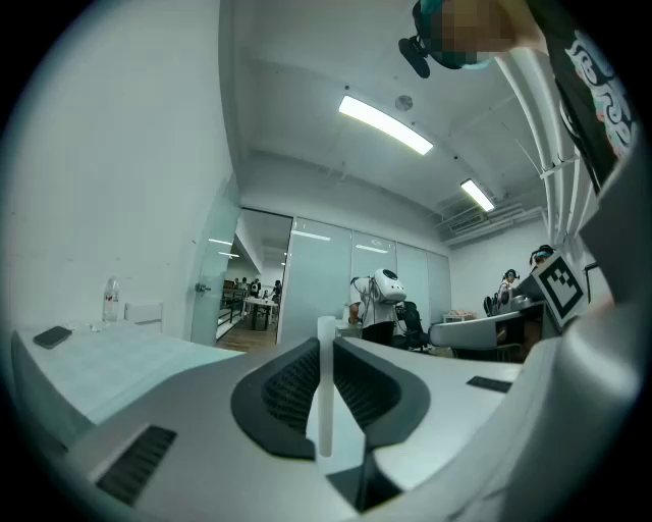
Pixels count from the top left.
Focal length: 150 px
Prompt: How far from the camera would you say the spot at pixel x=285, y=268 is in m?
Response: 2.25 m

Prompt: How far from the camera would you say the spot at pixel x=349, y=330 is in m?
Response: 1.67 m

Prompt: How far from the camera would you say the spot at pixel x=263, y=279 is in m?
Response: 3.82 m

Prompt: How far from the camera would you say the spot at pixel x=207, y=254 is in m?
Response: 1.31 m

